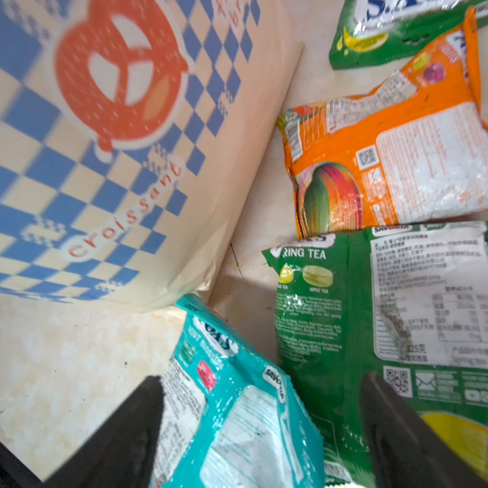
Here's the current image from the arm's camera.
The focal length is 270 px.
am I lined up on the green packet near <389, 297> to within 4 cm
No
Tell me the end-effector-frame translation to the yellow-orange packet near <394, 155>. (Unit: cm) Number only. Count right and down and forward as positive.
8.1, -5.4, 10.9
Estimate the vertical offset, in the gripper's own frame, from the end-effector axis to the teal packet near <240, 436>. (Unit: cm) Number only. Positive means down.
8.5
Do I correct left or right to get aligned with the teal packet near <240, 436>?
left
